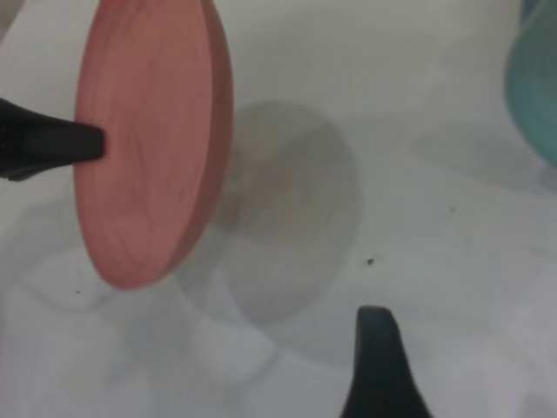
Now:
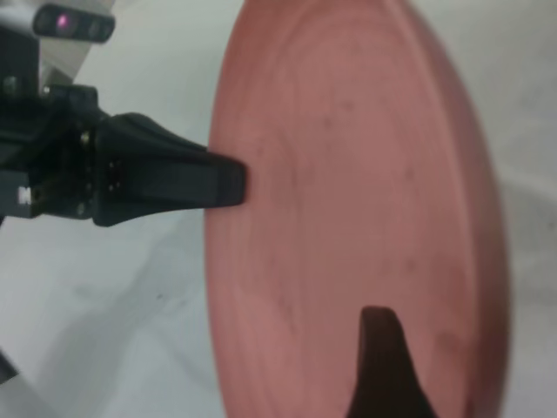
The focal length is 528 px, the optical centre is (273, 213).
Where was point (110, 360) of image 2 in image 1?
[22, 358]
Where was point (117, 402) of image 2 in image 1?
[31, 400]
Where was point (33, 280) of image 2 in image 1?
out of view
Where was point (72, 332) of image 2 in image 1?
out of view
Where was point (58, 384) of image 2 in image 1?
out of view
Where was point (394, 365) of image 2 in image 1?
on the gripper
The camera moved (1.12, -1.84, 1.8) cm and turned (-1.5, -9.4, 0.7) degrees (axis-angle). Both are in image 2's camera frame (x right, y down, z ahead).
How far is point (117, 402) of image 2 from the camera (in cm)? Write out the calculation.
In image 1: (31, 400)
Lens distortion: small
Without the rotation = (31, 400) rotated by (1.5, 9.4, -0.7) degrees = (133, 377)
Shift in y = 377 − 402 = -25 px
Pixels from centre = 377 − 213 = 164 px
Depth = (focal length × move down − pixels from centre × move ahead) ÷ shift = (528 × (-1.84) − 164 × 1.8) ÷ (-25) = (-971.52 − 295.2) ÷ (-25) = -1266.72 ÷ (-25) = 50.7 cm
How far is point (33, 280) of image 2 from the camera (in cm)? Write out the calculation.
In image 1: out of view, so can't triangulate
Depth ≈ 70.0 cm
